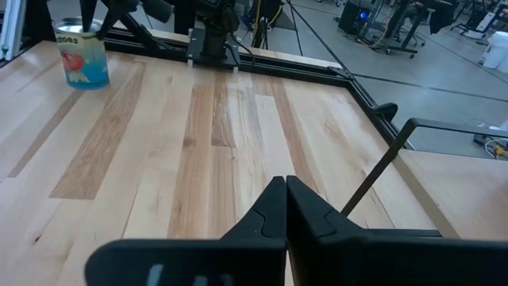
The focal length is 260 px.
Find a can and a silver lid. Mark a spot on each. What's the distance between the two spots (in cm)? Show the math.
Can: at (82, 50), depth ≈ 41.5 cm
Silver lid: at (67, 25), depth ≈ 41.1 cm
Difference in the image plane ≈ 4.4 cm
Depth difference = 41.5 − 41.1 = 0.4 cm
Distance = √(difference in the image plane² + depth difference²) = √(4.4² + 0.4²) = 4.4 cm
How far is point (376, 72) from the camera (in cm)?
335.9
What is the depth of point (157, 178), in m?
0.34
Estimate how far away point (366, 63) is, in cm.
359.2
